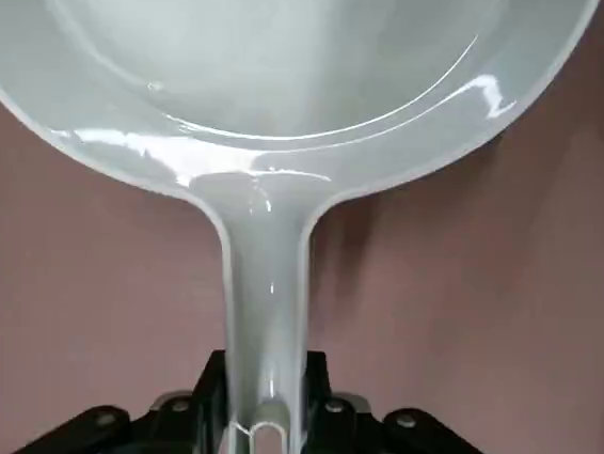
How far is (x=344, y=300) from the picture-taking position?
23.7 cm

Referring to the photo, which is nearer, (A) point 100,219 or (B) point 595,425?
(A) point 100,219

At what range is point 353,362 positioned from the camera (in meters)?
0.247

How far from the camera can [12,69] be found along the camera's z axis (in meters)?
0.137

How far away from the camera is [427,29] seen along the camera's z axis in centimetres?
16.5

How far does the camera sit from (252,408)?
138 mm

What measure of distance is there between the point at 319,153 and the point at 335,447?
0.356 feet

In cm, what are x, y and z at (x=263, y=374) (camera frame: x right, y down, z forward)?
(-1.3, 5.0, 13.9)

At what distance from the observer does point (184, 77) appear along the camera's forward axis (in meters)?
0.171

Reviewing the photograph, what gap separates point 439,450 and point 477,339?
169 millimetres

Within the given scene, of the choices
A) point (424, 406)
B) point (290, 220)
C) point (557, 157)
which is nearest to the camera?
point (290, 220)

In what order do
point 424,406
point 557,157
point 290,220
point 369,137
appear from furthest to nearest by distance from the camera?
point 424,406 → point 557,157 → point 369,137 → point 290,220

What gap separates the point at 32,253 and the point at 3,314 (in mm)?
47

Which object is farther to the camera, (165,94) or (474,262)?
(474,262)

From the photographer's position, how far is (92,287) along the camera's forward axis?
0.241 m

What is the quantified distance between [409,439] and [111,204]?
0.197 m

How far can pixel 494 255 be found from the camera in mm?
228

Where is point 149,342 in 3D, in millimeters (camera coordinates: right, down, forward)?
(-93, 71, 249)

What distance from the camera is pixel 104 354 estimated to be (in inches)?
9.92

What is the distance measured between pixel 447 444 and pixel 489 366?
17.7cm

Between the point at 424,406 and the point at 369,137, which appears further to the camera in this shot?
the point at 424,406

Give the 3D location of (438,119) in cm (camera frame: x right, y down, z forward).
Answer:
(5.0, -4.0, 15.5)

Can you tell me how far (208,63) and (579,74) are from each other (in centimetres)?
17.6
